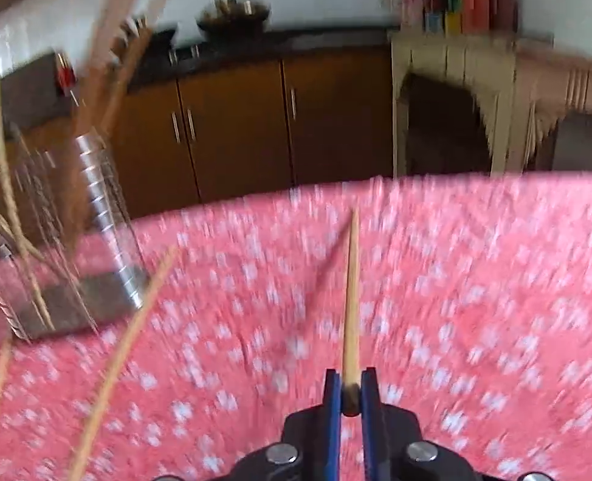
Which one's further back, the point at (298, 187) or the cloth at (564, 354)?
the point at (298, 187)

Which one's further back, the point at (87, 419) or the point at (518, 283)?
the point at (518, 283)

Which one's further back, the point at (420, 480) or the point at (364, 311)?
the point at (364, 311)

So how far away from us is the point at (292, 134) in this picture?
around 133.2 cm

